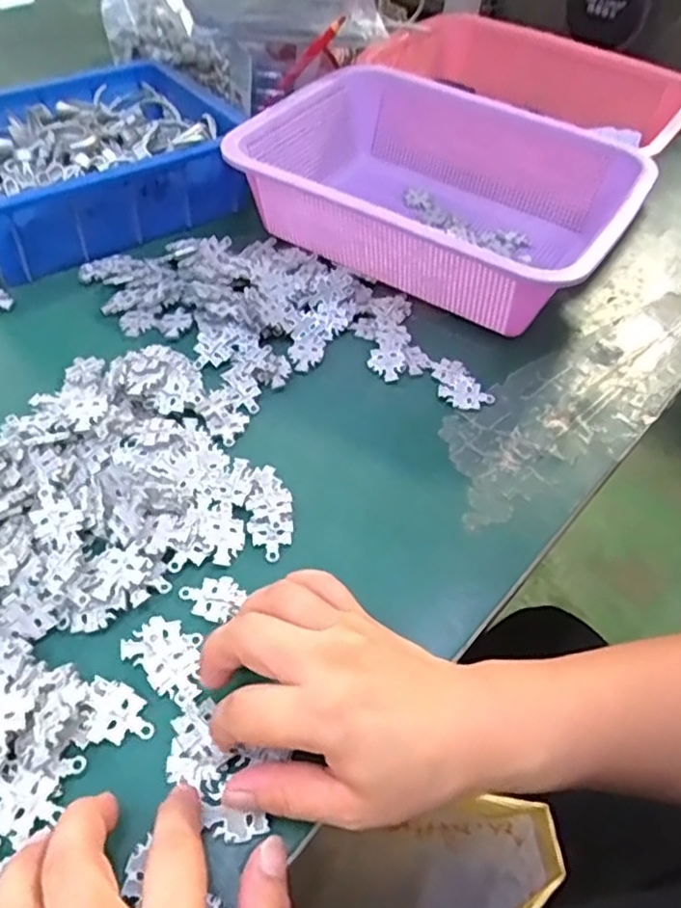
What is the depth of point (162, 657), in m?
0.325
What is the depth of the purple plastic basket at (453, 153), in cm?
56.0
